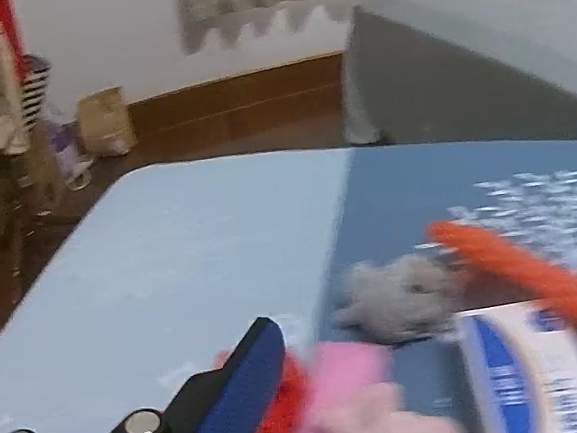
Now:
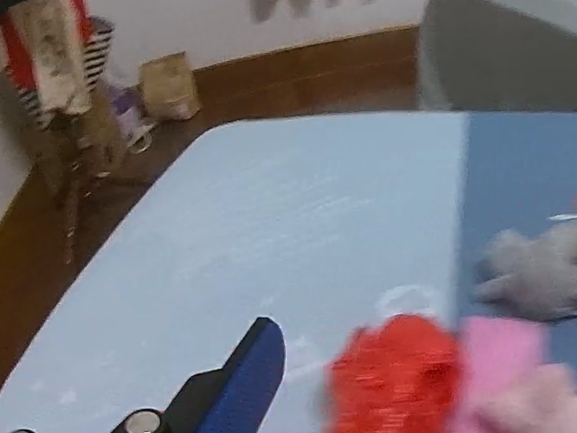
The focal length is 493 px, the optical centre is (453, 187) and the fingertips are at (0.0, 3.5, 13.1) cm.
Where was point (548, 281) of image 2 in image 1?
[387, 308]
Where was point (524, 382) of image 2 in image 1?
[355, 399]
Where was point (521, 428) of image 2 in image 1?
out of view
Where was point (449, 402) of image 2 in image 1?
[292, 416]
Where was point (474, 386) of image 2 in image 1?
[316, 402]
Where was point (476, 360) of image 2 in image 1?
[322, 379]
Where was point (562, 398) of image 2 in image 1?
[382, 412]
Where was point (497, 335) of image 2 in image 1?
[341, 357]
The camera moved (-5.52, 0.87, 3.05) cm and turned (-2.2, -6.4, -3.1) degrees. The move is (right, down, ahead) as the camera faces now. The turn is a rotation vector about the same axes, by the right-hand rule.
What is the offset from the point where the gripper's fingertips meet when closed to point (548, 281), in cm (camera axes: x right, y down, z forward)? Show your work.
In image 1: (387, 308)
Lens distortion: small
Without the rotation = (387, 308) rotated by (2.2, 6.4, 3.1) degrees = (437, 285)
Parallax in x = 437 - 548 = -111 px
Pixels from centre = 437 - 453 = -16 px
Depth = (focal length · move right - pixels from centre · move ahead) / parallax = (493 · (-5.52) - (-16) · 3.05) / (-111) = (-2721.36 - (-48.8)) / (-111) = -2672.56 / (-111) = 24.1 cm
Right of the camera ≈ 4.8 cm
Down from the camera ≈ 4.7 cm
From the fingertips = (right, down, depth) - fingertips = (4.8, 4.7, 24.1) - (0.0, 3.5, 13.1) = (4.8, 1.2, 11.0) cm
Between the fingers? no
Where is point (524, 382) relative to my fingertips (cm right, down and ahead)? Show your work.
In image 1: (355, 399)
Lens distortion: too large to triangulate
Depth ≈ 18.6 cm
Right of the camera ≈ 2.9 cm
Down from the camera ≈ 7.9 cm
From the fingertips = (right, down, depth) - fingertips = (2.9, 7.9, 18.6) - (0.0, 3.5, 13.1) = (2.9, 4.4, 5.5) cm
Between the fingers? no
